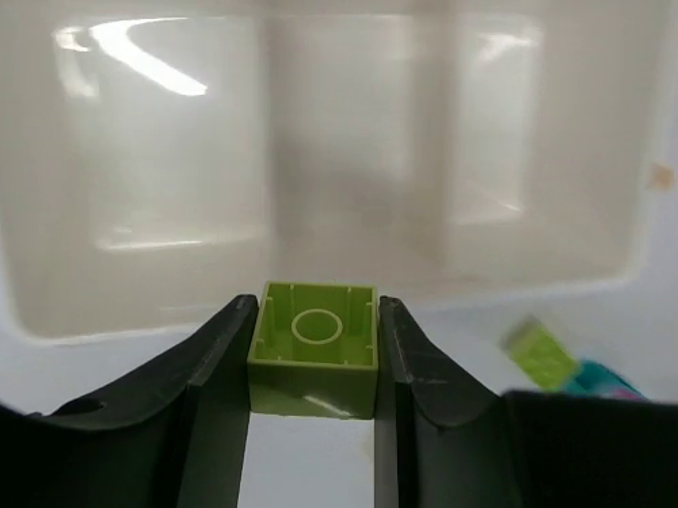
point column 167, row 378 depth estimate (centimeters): 9
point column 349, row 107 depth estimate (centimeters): 30
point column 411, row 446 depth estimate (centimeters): 6
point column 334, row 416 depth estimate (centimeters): 13
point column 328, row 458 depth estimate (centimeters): 38
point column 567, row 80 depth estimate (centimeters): 27
